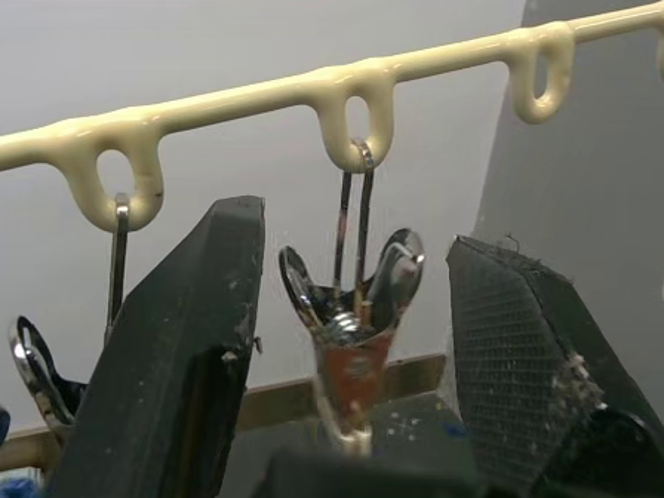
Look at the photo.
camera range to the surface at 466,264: 4.0 inches.
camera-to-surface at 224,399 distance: 2.6 inches.
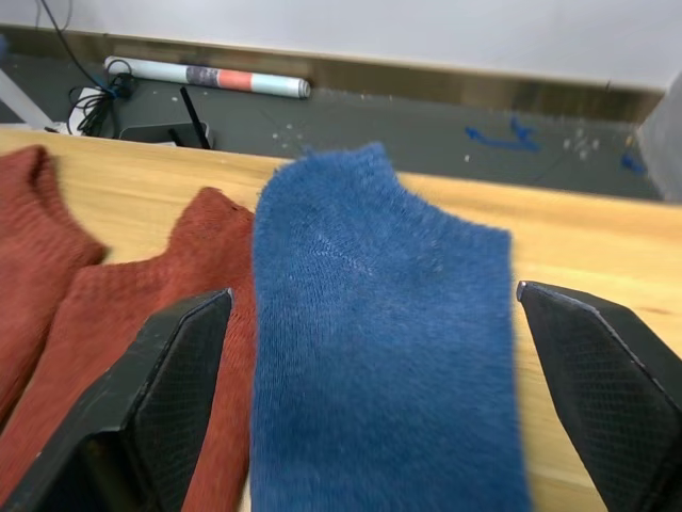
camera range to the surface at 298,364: 5.5 inches.
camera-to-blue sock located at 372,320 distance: 5.7 inches.
